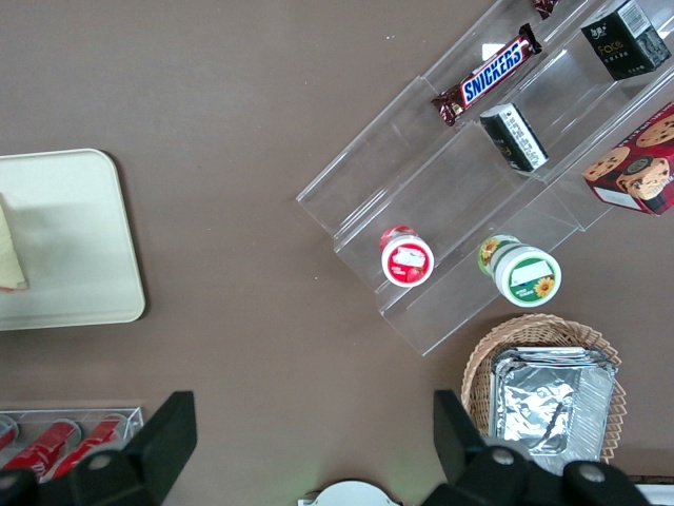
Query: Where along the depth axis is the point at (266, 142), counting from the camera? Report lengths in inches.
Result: 22.5 in
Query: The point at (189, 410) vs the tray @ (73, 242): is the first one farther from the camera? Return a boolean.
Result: false
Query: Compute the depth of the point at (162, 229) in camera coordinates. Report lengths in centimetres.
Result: 60.9 cm
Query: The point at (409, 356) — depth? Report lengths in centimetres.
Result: 65.4 cm
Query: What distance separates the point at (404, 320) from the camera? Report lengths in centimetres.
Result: 60.6 cm
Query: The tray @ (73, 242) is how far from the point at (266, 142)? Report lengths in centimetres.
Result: 32.5 cm
